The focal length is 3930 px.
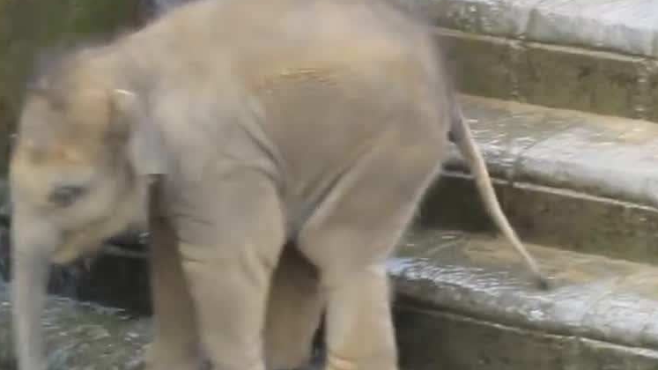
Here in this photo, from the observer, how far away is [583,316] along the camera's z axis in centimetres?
915

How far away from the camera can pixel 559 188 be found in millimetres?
9864

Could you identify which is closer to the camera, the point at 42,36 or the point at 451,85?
the point at 451,85

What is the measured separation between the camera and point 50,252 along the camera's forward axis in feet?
27.7

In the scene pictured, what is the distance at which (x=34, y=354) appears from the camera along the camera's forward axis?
28.3 ft

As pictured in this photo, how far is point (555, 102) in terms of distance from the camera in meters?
10.6

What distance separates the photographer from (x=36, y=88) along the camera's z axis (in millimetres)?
8343

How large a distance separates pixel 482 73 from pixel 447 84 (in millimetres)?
1745

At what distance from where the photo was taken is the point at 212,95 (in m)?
8.62

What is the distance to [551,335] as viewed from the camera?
9.20 m

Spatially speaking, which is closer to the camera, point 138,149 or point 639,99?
point 138,149

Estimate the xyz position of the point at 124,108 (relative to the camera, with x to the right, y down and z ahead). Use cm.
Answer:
(-43, -16, 829)

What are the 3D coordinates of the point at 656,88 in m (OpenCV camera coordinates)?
(0.86, -0.25, 10.35)

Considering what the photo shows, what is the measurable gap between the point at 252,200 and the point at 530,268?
3.13 ft

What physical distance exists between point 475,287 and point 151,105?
1270mm

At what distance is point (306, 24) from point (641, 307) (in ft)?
3.55

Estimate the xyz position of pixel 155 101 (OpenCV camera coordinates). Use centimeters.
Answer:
(-38, -18, 853)

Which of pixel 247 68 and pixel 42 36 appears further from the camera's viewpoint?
pixel 42 36

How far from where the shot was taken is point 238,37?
8730 mm

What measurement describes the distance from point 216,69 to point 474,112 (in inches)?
79.6

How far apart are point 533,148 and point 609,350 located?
3.58 ft
